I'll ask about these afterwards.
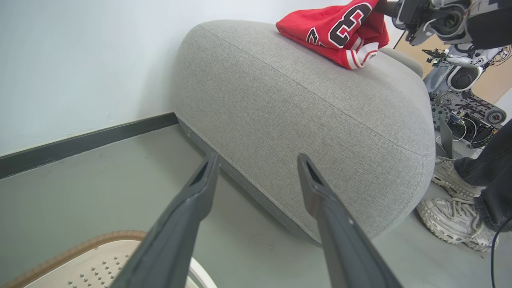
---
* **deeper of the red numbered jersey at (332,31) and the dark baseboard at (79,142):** the dark baseboard
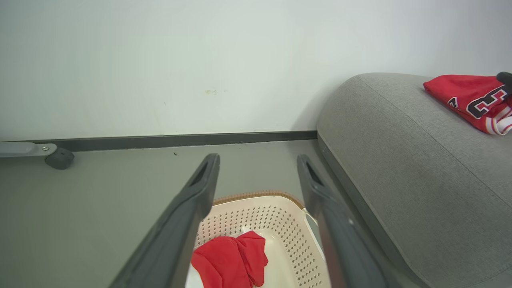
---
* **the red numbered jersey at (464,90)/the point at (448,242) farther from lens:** the red numbered jersey at (464,90)
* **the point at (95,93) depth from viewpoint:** 46.8 centimeters
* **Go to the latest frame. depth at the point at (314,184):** 9.1 centimeters
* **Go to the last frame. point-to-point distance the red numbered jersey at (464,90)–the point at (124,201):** 84.2 centimeters
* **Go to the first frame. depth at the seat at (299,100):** 29.8 centimeters
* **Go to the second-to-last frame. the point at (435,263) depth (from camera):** 54.4 centimeters
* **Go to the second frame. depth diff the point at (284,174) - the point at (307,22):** 17.7 centimeters
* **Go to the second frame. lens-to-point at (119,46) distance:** 41.2 centimeters
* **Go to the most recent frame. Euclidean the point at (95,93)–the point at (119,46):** 14.6 centimeters
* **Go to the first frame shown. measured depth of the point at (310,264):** 44.0 centimeters
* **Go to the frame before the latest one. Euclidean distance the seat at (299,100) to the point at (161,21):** 35.5 centimeters
